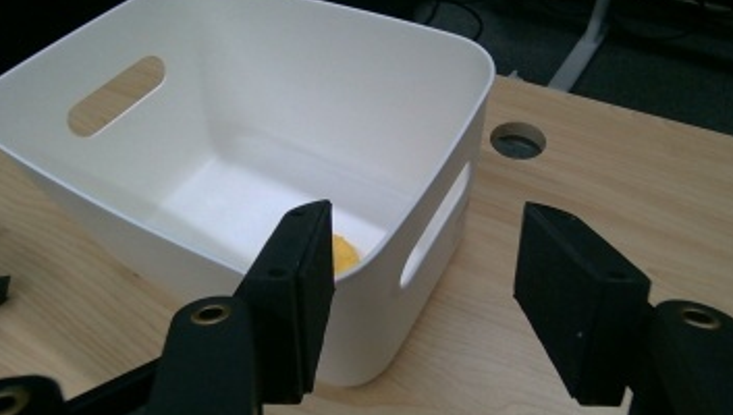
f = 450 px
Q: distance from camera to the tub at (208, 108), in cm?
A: 39.8
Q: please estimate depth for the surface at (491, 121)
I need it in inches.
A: 16.6
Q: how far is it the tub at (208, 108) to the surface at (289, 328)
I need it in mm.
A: 361
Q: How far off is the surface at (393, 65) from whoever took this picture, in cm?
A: 29.5
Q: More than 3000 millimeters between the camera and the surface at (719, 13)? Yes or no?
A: No
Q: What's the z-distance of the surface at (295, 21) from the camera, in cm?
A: 31.3
